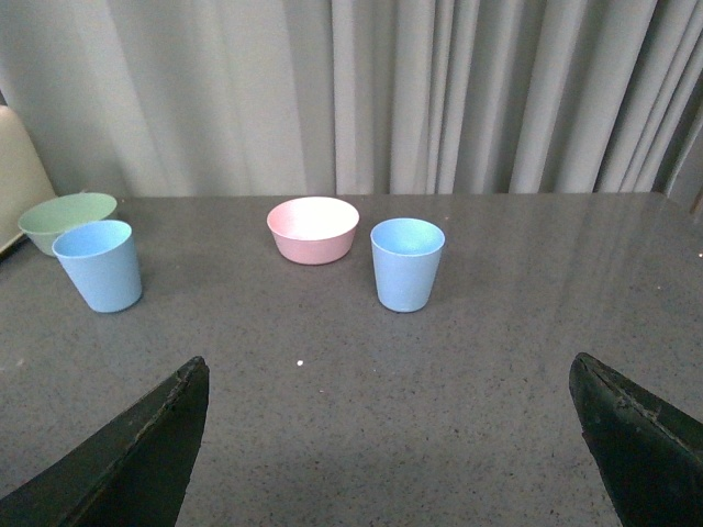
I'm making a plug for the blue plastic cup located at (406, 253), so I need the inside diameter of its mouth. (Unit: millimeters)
70 mm

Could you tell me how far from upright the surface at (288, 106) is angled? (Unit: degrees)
3 degrees

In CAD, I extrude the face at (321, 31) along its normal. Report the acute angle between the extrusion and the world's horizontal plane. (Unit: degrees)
5 degrees

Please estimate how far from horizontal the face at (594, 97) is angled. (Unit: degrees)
87 degrees

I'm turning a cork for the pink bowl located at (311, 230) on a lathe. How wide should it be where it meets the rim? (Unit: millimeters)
113 mm

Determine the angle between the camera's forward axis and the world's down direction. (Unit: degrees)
57 degrees

